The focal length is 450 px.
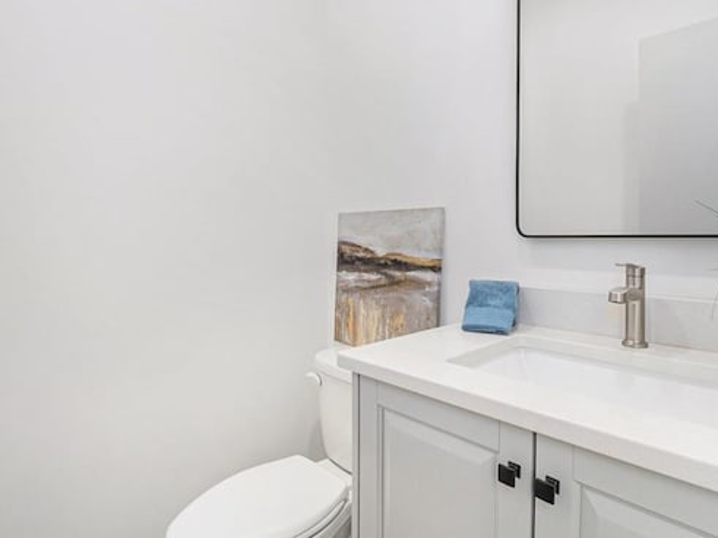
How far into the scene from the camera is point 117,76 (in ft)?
4.42

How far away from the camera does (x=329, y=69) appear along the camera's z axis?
5.78 ft

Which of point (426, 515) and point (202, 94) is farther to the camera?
point (202, 94)

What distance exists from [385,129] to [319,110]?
37 centimetres

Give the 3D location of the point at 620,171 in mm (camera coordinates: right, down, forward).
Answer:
(622, -231, 1022)

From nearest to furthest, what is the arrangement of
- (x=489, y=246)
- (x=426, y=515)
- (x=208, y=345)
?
(x=426, y=515) < (x=489, y=246) < (x=208, y=345)

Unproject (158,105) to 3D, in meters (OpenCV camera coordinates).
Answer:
(-0.62, -0.51, 1.42)

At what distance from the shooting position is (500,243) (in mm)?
1251

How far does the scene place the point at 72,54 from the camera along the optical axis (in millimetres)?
1279

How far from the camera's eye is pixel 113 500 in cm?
141

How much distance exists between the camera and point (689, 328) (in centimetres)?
92

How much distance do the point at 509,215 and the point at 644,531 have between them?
83cm

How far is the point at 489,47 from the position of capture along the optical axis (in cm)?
126

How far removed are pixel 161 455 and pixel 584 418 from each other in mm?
1344

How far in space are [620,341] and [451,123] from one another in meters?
0.78

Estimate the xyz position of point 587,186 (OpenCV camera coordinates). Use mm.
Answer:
(568, -206, 1077)

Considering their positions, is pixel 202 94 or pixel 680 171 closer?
pixel 680 171

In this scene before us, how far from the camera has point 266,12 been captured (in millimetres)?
1625

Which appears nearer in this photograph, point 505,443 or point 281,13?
point 505,443

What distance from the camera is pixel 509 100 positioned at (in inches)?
47.7

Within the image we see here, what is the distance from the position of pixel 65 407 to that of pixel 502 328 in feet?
4.02

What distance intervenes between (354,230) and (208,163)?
21.8 inches

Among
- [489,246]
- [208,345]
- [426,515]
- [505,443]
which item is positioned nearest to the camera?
[505,443]
